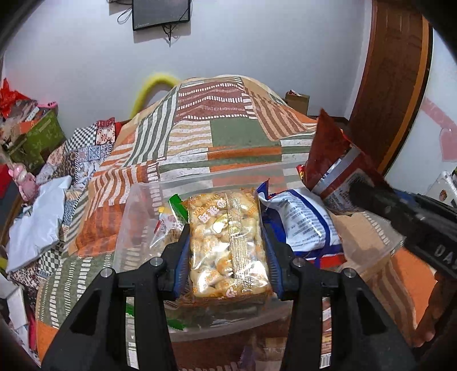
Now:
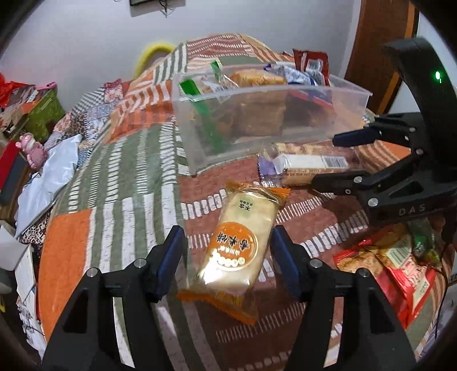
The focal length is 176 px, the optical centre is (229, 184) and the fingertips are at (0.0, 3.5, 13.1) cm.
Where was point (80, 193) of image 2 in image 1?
[58, 309]
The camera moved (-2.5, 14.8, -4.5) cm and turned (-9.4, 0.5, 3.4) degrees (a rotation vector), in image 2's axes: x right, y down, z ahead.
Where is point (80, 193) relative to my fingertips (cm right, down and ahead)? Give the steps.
In image 1: (58, 309)
Lens distortion: too large to triangulate
Estimated depth ≈ 15.6 cm
Right of the camera ≈ -18.0 cm
Down from the camera ≈ 1.2 cm
Offset = (right, down, depth) - fingertips = (-18.0, 1.2, 15.6) - (0.0, 3.5, 13.1) = (-18.0, -2.3, 2.5) cm
Between the fingers? no
